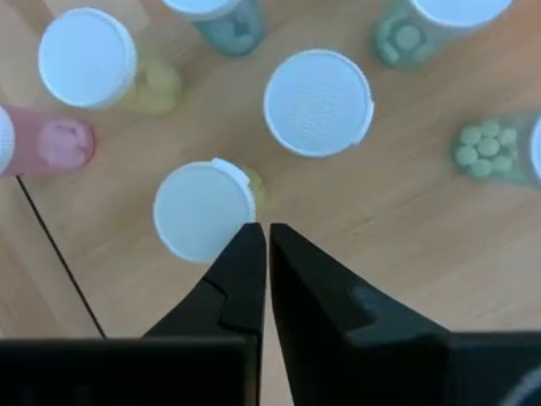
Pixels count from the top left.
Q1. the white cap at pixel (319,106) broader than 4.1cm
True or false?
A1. False.

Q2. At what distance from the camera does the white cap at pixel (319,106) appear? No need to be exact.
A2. About 11cm.

